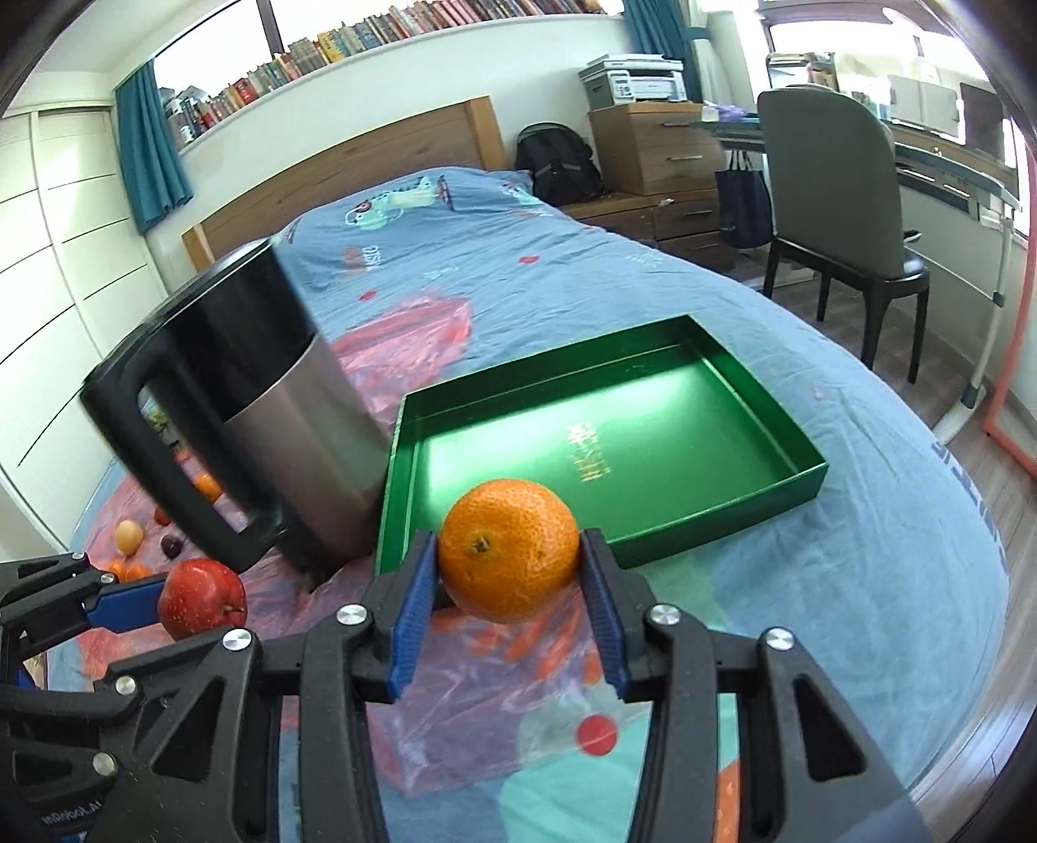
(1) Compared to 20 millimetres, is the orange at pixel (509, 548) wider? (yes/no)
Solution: yes
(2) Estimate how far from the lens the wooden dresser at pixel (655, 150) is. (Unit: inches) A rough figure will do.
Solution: about 49 inches
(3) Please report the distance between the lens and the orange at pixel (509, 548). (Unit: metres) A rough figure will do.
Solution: about 0.10 metres
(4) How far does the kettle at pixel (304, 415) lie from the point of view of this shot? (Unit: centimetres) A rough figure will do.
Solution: about 23 centimetres
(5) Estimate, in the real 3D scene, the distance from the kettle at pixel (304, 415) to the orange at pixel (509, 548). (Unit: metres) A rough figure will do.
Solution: about 0.19 metres
